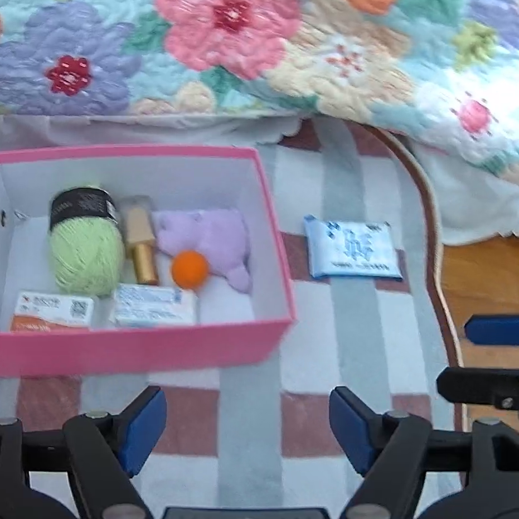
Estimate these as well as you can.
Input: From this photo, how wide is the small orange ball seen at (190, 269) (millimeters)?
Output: 42 mm
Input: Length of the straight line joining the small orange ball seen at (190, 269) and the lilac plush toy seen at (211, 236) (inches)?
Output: 2.0 in
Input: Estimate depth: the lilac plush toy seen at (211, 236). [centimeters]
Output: 44.8 cm
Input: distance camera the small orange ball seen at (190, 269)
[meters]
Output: 0.422 m
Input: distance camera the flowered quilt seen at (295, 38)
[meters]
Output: 0.388 m
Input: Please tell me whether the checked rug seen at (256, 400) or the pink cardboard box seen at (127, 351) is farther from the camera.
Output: the checked rug
